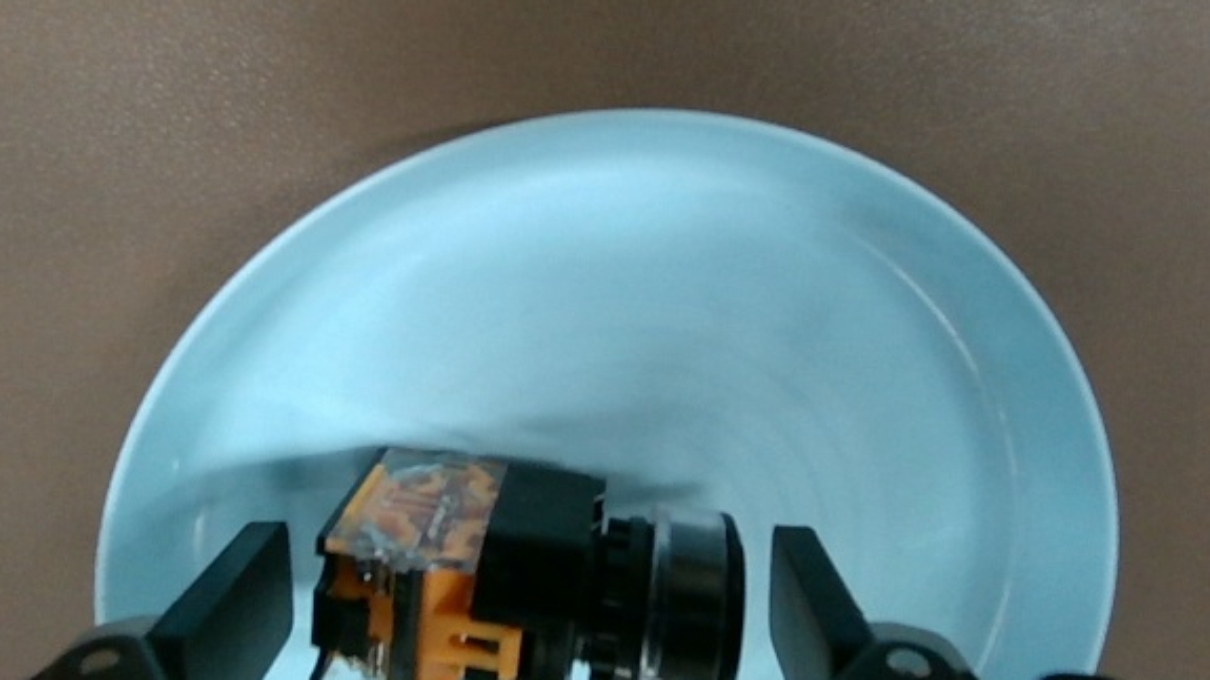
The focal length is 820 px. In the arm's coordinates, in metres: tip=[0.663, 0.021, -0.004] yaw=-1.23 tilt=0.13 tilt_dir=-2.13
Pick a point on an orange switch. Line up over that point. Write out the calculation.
Orange switch: at (510, 580)
Spot straight below the gripper: (530, 570)
Gap right in the picture ≈ -0.003 m
Gap up in the picture ≈ 0.020 m
Picture right, in the arm's axes = (cos(yaw), sin(yaw)) = (cos(-1.23), sin(-1.23)) = (0.334, -0.942)
Picture up, in the arm's axes = (-sin(yaw), cos(yaw)) = (0.942, 0.334)
Move = gap right × picture right + gap up × picture up = -0.003 × (0.334, -0.942) + 0.020 × (0.942, 0.334) = (0.018, 0.010) m
New position = tip + move = (0.663, 0.021) + (0.018, 0.010) = (0.681, 0.031) m
Length of the move = √(0.018² + 0.010²) = 0.021 m
Lined up before the move (within 0.02 m)? 0.021 ≥ 0.02, so no
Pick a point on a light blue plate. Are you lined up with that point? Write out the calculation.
Light blue plate: at (745, 293)
Spot straight below the gripper: (530, 570)
Gap right in the picture ≈ 0.040 m
Gap up in the picture ≈ 0.057 m
Picture right, in the arm's axes = (cos(yaw), sin(yaw)) = (cos(-1.23), sin(-1.23)) = (0.334, -0.942)
Picture up, in the arm's axes = (-sin(yaw), cos(yaw)) = (0.942, 0.334)
Move = gap right × picture right + gap up × picture up = 0.040 × (0.334, -0.942) + 0.057 × (0.942, 0.334) = (0.067, -0.019) m
New position = tip + move = (0.663, 0.021) + (0.067, -0.019) = (0.730, 0.002) m
Length of the move = √(0.067² + (-0.019)²) = 0.070 m
Lined up (within 0.02 m)? 0.070 ≥ 0.02, so no
